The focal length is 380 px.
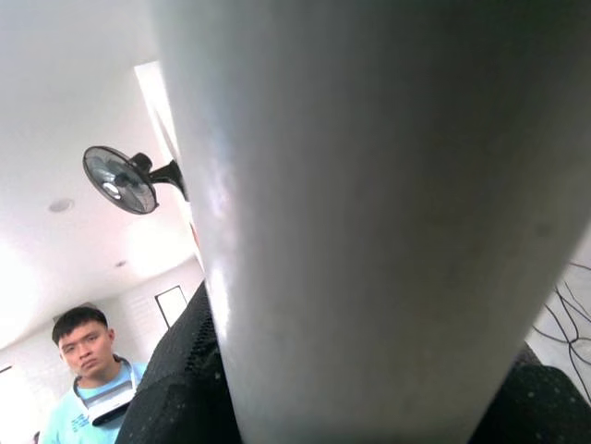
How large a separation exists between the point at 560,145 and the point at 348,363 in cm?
4.0

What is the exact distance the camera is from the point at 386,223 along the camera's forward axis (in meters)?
0.046

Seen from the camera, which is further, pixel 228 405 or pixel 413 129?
pixel 228 405

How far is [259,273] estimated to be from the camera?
0.053m

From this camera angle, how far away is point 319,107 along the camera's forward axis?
42 millimetres

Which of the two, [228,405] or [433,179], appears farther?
[228,405]

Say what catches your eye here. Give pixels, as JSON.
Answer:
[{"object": "person", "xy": [89, 388]}]

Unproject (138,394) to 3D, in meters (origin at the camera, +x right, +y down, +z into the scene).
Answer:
(-0.025, 0.028, 0.061)

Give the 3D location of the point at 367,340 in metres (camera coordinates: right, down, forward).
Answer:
(0.010, 0.017, 0.055)

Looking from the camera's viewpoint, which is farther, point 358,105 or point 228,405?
point 228,405

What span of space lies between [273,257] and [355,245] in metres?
0.011

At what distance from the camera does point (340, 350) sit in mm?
56

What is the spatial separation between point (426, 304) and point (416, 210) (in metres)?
0.014

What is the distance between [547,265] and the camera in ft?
0.173

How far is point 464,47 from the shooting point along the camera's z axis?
0.038 m

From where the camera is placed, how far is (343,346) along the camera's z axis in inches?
2.20

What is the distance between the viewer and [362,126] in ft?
0.138
